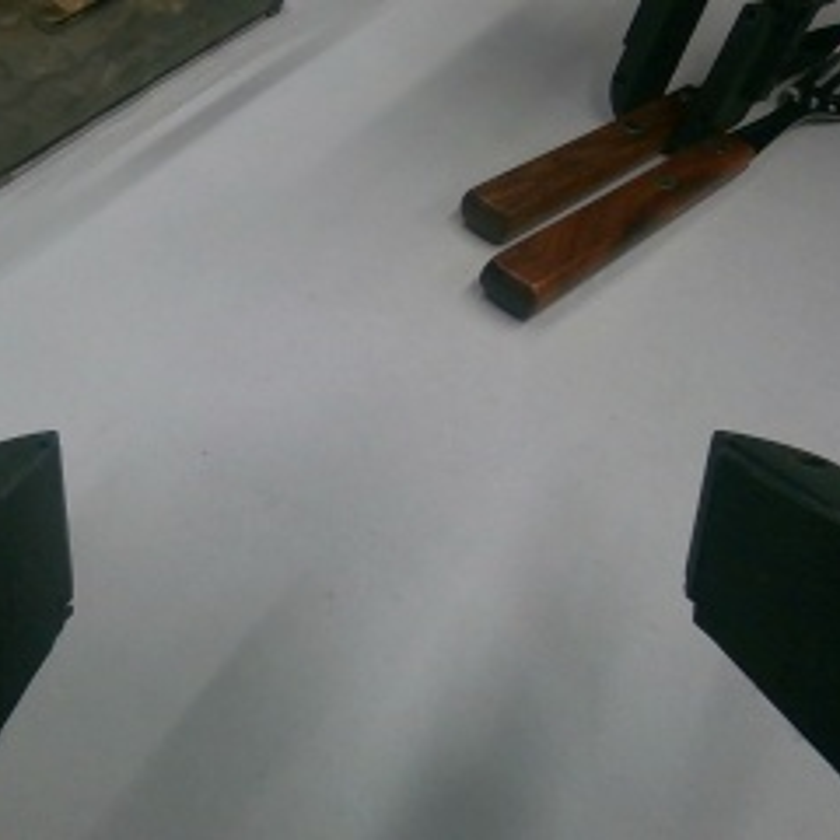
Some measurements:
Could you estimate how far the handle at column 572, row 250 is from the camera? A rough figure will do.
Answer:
18cm
